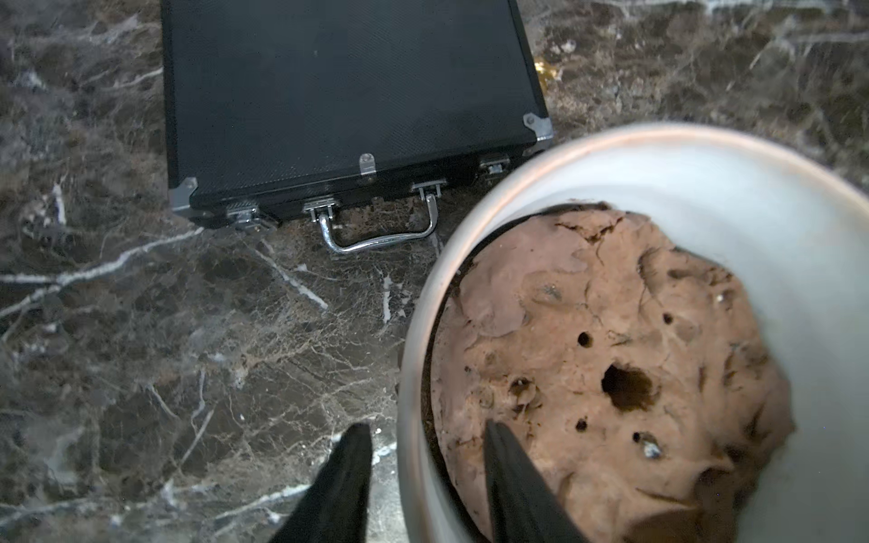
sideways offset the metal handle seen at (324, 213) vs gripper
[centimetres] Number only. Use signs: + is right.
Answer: -8.8
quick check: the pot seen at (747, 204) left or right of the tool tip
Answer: right
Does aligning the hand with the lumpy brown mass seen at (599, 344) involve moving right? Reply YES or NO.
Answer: YES
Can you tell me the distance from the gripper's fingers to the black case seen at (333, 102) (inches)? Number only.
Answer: 9.3
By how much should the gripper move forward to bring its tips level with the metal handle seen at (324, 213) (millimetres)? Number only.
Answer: 190
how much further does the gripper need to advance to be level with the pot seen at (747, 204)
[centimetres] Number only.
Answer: 6.7
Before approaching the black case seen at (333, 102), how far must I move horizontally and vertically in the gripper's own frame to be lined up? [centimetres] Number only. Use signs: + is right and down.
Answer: [-7.4, -8.5]
